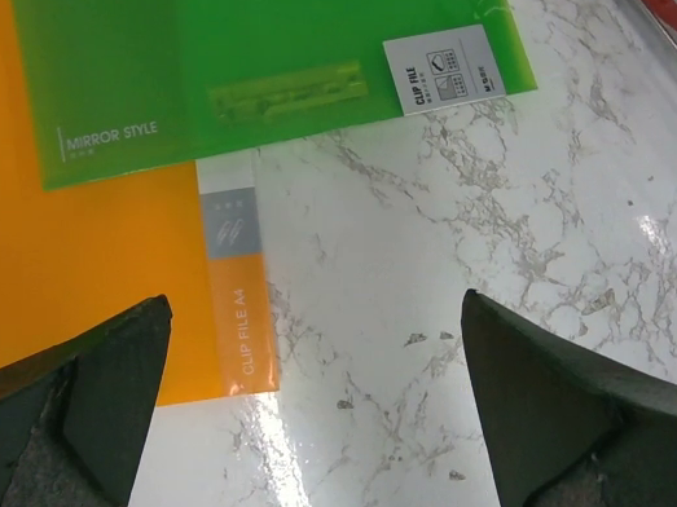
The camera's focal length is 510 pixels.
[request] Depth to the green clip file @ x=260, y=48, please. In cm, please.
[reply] 32.3cm
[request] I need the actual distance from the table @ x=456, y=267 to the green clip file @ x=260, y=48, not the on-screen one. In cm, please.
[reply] 19.1cm
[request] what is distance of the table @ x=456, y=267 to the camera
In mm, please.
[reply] 339mm
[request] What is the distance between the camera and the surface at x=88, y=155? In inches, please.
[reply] 11.8in
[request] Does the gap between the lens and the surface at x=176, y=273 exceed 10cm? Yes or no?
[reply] yes
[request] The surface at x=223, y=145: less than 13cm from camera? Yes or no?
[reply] no
